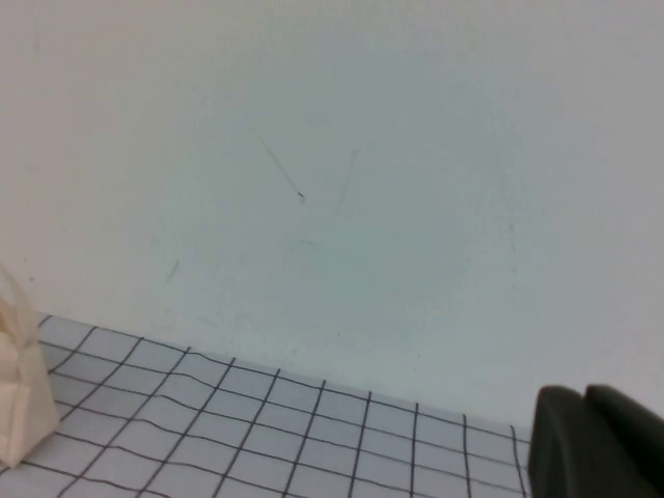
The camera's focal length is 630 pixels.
- Guess how far the spot at [399, 426] is from the lens.
A. 58 cm
B. 114 cm
- A
- Find the distance between the spot at [552, 470] and the camera.
A. 7 cm
B. 10 cm
C. 16 cm
D. 25 cm
- B
- Estimate the camera's range to the spot at [438, 469].
A. 35 cm
B. 54 cm
C. 82 cm
- B
- The spot at [330, 363] is how far from the camera?
A. 62 cm
B. 96 cm
C. 40 cm
- A
- Let me know the depth of the spot at [153, 54].
A. 106 cm
B. 53 cm
C. 75 cm
D. 150 cm
- B
